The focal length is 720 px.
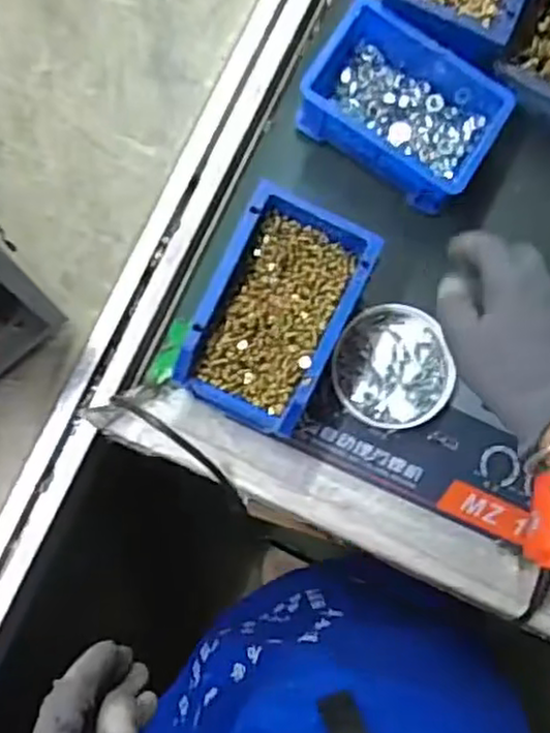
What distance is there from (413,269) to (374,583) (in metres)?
0.335

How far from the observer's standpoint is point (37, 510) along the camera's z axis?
0.589m

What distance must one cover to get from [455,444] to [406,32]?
0.328m

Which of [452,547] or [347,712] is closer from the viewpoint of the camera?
[347,712]

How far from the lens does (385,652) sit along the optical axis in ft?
1.949

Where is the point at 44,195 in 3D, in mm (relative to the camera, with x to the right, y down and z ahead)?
(-194, -140, 626)

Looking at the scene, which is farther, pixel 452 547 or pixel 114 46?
pixel 114 46

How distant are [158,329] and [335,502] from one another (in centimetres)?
20.2

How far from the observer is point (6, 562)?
1.901ft

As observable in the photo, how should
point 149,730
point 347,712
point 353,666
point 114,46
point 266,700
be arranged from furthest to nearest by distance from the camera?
point 149,730 > point 114,46 > point 353,666 > point 266,700 > point 347,712

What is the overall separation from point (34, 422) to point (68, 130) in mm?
251

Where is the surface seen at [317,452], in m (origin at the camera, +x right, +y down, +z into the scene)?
(0.034, 0.072, 0.581)

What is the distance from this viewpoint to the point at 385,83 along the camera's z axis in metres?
0.618

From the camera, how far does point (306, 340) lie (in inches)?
21.45

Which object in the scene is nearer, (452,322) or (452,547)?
(452,322)

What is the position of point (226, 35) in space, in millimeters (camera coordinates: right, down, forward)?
(-42, -282, 659)

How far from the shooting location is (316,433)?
0.584 meters

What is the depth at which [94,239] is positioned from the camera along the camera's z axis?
2.042ft

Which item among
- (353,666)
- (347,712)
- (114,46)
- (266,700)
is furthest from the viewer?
(114,46)

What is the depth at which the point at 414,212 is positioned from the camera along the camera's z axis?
2.071ft

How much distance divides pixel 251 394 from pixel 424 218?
22.0 cm

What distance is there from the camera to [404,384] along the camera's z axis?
0.596 meters

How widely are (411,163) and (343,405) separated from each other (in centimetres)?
19.7
